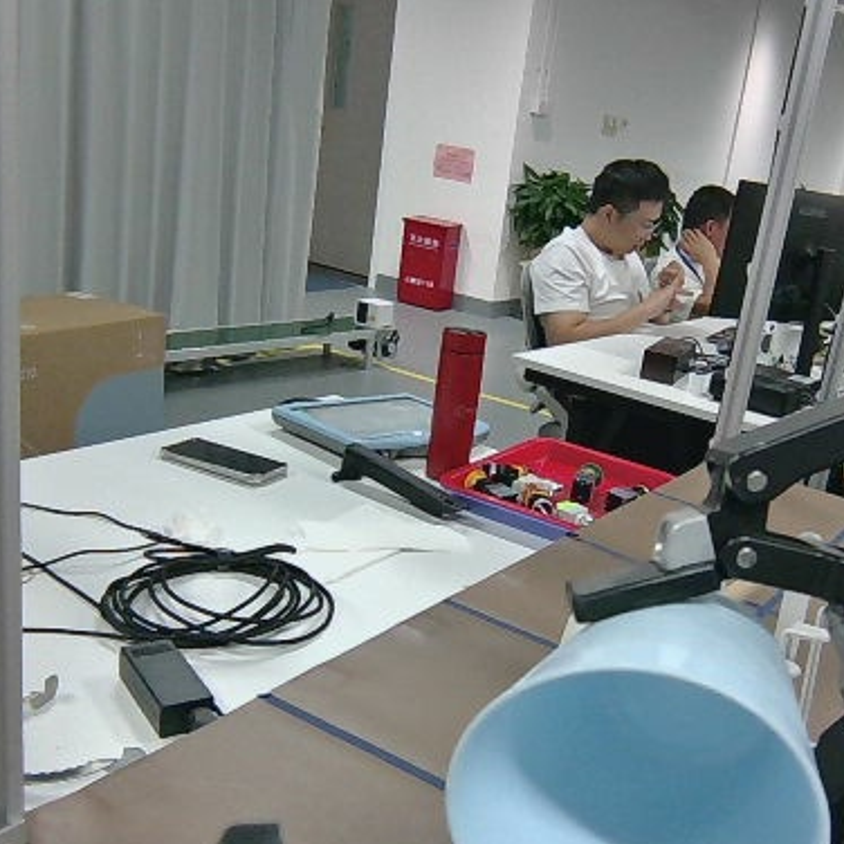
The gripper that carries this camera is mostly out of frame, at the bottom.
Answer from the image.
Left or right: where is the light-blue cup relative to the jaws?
Horizontally, the light-blue cup is offset from the gripper to the right.
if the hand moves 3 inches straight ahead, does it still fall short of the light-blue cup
yes
